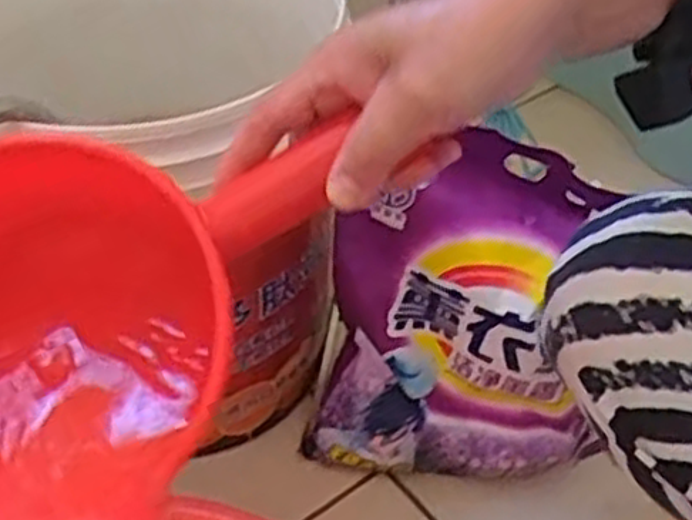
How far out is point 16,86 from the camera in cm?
77.7

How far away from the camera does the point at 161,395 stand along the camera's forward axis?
0.428 meters

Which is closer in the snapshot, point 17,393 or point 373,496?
point 17,393

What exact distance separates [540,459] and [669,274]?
0.373 m

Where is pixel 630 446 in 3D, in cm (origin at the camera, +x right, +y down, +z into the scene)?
(14.4, 9.4, 47.7)

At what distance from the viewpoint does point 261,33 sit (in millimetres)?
851

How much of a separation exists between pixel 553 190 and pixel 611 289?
24.6 centimetres

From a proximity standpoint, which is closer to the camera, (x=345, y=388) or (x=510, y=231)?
(x=510, y=231)

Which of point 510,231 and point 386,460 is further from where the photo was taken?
point 386,460

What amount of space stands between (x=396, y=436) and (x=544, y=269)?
0.652ft

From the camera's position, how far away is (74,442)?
434mm

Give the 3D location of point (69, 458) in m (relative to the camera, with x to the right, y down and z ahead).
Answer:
(-0.124, 0.089, 0.432)

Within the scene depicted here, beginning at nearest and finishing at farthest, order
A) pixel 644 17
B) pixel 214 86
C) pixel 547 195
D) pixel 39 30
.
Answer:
pixel 644 17
pixel 547 195
pixel 39 30
pixel 214 86

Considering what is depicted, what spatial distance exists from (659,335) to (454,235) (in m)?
0.267

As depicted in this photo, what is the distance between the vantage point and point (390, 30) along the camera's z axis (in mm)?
379

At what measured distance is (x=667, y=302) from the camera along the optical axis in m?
0.441

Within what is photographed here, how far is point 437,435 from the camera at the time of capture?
782mm

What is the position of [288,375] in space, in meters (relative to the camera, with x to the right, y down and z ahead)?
(-0.050, 0.100, 0.825)

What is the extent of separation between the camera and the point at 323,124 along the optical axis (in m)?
0.416

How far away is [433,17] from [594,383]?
204mm

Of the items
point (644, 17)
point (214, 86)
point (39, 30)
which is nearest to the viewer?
point (644, 17)

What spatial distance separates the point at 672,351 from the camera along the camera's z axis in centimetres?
44.1
